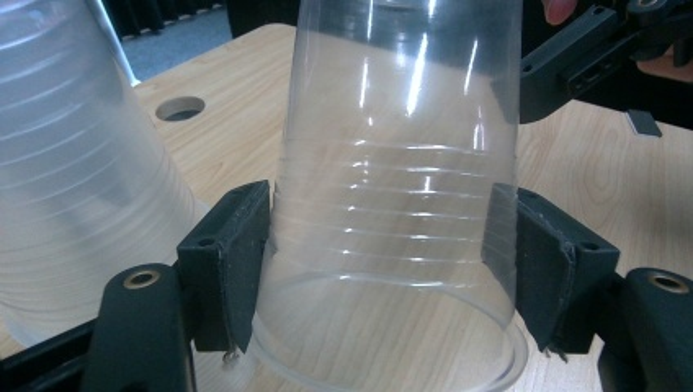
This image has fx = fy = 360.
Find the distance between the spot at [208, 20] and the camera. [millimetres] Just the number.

2238

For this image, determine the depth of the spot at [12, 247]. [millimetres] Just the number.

83

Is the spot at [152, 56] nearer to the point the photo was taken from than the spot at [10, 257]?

Nope

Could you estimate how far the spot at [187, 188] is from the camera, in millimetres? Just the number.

117

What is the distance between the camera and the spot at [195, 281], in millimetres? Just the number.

72

